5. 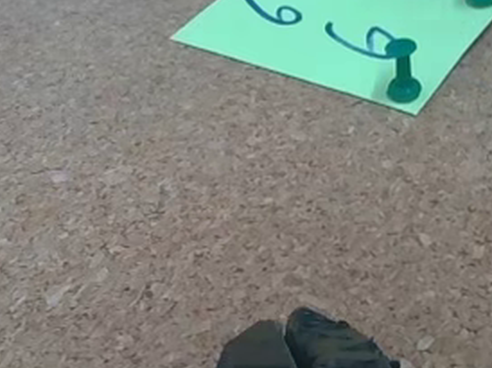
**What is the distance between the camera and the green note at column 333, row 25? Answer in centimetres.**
Roughly 19.8 cm from the viewpoint.

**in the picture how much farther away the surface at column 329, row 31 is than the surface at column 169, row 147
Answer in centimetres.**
3.5 cm more distance.

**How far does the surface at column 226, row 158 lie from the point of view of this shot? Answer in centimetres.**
About 15.6 cm from the camera.

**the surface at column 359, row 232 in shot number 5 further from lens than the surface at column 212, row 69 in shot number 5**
nope

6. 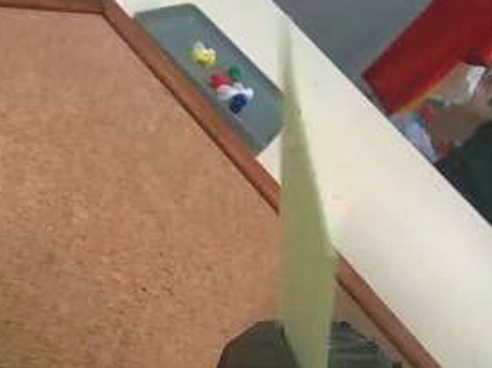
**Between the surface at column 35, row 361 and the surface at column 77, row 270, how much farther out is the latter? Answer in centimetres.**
Depth difference is 3.3 cm.

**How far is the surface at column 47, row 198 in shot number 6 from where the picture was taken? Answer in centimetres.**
The camera is 19.8 cm from the surface at column 47, row 198 in shot number 6.

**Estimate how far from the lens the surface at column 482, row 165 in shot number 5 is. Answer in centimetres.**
Around 14.5 cm.

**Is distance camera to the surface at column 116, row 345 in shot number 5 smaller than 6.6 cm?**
nope

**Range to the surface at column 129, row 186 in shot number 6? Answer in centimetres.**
Approximately 23.3 cm.

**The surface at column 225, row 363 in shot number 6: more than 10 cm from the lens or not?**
nope

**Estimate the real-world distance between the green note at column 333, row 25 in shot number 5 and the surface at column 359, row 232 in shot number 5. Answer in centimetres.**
I get 8.3 cm.

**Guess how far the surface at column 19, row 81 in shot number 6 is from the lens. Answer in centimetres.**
Its depth is about 23.2 cm.

